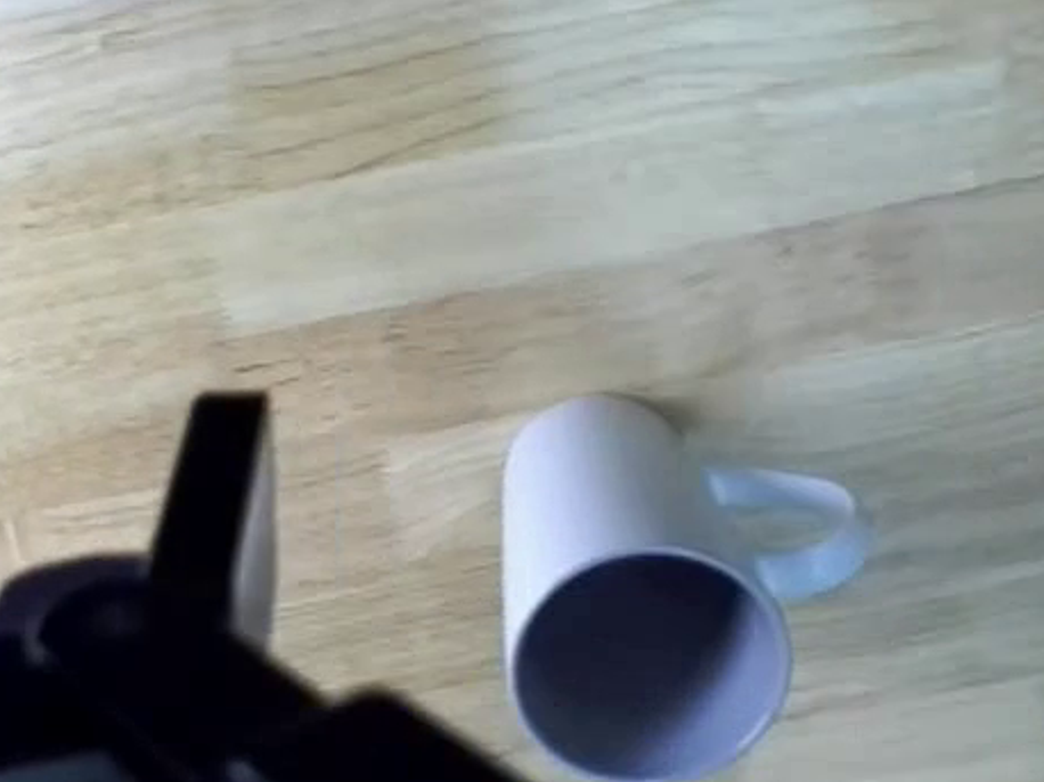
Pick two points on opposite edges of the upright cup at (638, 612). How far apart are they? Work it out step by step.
True span ≈ 10.6 cm
Edges: (572, 766), (703, 463)
Span in the image = √((703 − 572)² + (766 − 463)²) = 330 px
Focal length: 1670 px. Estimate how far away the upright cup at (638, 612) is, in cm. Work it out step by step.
Depth = focal length × true span ÷ span in the image = 1670 × 10.6 ÷ 330 = 53.6 cm
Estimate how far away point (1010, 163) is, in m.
0.579
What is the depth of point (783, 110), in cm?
57.2
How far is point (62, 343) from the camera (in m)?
0.597
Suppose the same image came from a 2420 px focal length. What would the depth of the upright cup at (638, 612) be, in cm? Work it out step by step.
Depth = focal length × true span ÷ span in the image = 2420 × 10.6 ÷ 330 = 77.7 cm
